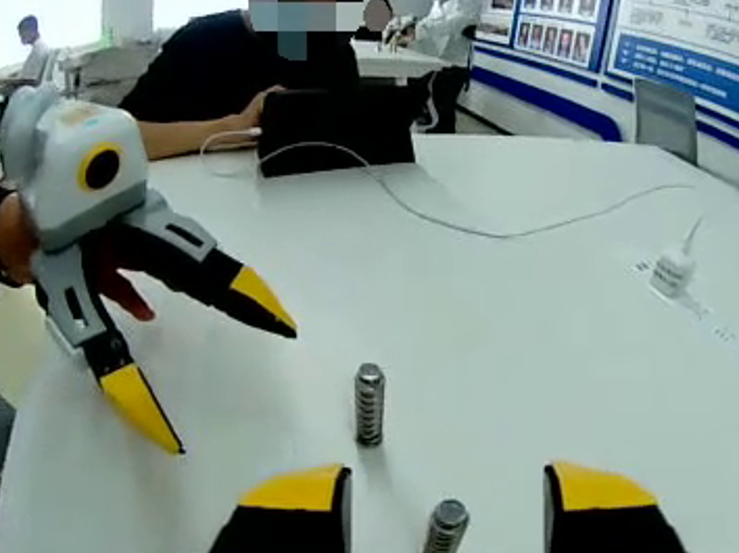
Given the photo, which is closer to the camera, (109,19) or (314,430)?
(314,430)

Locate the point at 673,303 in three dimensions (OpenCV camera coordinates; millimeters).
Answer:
(297, 30, 360)

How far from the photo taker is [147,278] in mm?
371

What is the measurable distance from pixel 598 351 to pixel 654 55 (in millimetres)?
2477

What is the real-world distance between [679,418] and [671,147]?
5.867 feet

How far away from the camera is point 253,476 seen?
220mm

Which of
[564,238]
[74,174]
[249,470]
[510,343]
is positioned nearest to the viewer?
[74,174]

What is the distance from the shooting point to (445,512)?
15.1 centimetres

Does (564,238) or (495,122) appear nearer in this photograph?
(564,238)

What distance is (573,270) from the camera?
1.334 ft

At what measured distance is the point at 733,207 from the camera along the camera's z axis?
62.5 cm

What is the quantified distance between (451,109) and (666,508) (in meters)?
2.46

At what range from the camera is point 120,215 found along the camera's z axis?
0.727 feet

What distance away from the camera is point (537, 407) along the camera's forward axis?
26.3cm

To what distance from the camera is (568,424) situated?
25.0 cm

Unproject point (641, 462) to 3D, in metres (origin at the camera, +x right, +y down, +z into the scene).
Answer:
(0.164, 0.120, 0.219)

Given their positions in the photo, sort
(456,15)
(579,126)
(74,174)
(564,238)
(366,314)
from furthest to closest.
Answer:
(579,126), (456,15), (564,238), (366,314), (74,174)

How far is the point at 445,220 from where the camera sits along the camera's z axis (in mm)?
486

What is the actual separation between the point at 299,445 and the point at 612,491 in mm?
192

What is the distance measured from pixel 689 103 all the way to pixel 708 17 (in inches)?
22.50

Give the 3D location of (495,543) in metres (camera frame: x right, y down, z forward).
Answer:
(0.058, 0.136, 0.187)

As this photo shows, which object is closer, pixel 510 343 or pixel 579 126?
pixel 510 343

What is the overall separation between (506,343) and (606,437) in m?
0.10
